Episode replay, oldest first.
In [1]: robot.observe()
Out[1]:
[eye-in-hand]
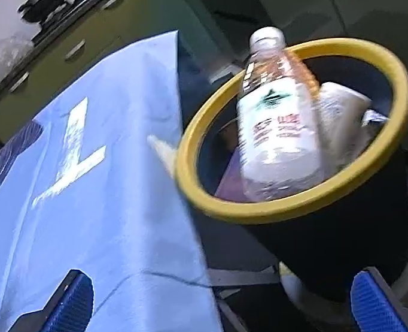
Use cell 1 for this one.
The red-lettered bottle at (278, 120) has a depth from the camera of 278mm.
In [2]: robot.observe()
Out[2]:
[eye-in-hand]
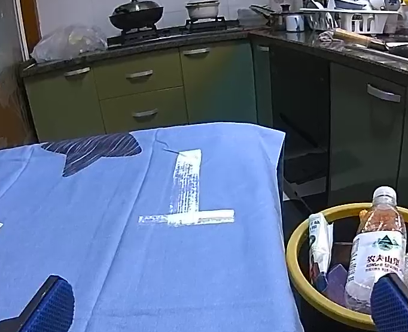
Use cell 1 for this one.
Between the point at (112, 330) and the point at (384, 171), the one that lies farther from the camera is the point at (384, 171).
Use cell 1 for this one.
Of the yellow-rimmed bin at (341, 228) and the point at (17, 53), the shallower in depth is the yellow-rimmed bin at (341, 228).
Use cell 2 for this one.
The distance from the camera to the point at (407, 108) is 768mm.
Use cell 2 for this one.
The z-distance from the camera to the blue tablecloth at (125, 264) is 376mm.
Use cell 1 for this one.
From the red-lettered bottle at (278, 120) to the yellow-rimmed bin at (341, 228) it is 102mm.
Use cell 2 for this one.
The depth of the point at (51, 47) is 1847mm.
